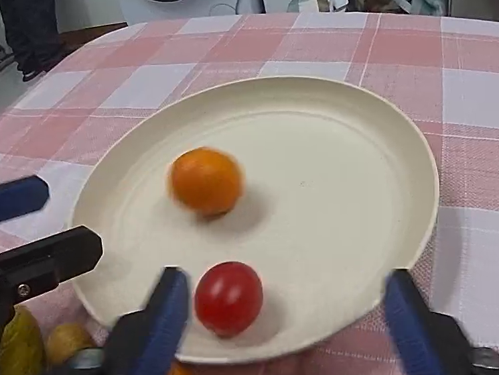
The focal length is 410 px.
distance the cream plate @ (339, 202) and the red tomato @ (228, 299)
(a) 6.0 inches
(b) 3.4 inches
b
how wide would u say the red tomato @ (228, 299) is
(a) 2.3 inches
(b) 1.1 inches
(c) 4.8 inches
b
I need to know which is nearer the camera, the cream plate or the red tomato @ (228, 299).
(a) the cream plate
(b) the red tomato
b
